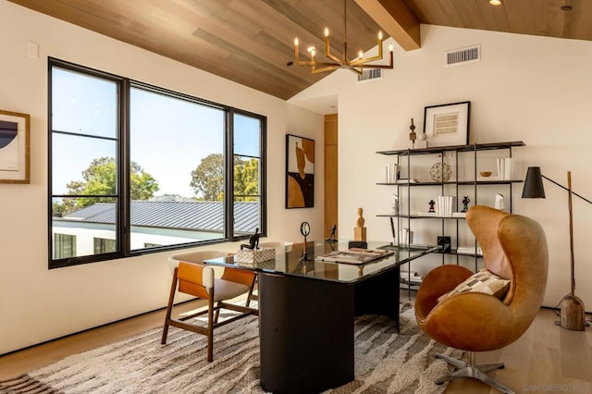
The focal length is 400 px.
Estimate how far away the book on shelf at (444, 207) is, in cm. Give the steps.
Opposite edges: (444, 195), (444, 217)
Physical size: about 26.0 cm
Apparent size = 217 - 195 = 22 px
Depth = focal length * physical size / apparent size = 400 * 26.0 / 22 = 472.7 cm
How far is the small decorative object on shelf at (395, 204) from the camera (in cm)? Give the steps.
Opposite edges: (395, 194), (395, 215)
Physical size: about 27.0 cm
Apparent size = 215 - 194 = 21 px
Depth = focal length * physical size / apparent size = 400 * 27.0 / 21 = 514.3 cm
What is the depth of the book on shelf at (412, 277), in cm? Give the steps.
Opposite edges: (400, 276), (422, 278)
Physical size: about 28.6 cm
Apparent size = sqrt((422 - 400)^2 + (278 - 276)^2) = 22 px
Depth = focal length * physical size / apparent size = 400 * 28.6 / 22 = 520.0 cm
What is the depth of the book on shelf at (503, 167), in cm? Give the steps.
Opposite edges: (504, 157), (504, 180)
Physical size: about 25.9 cm
Apparent size = 180 - 157 = 23 px
Depth = focal length * physical size / apparent size = 400 * 25.9 / 23 = 450.4 cm
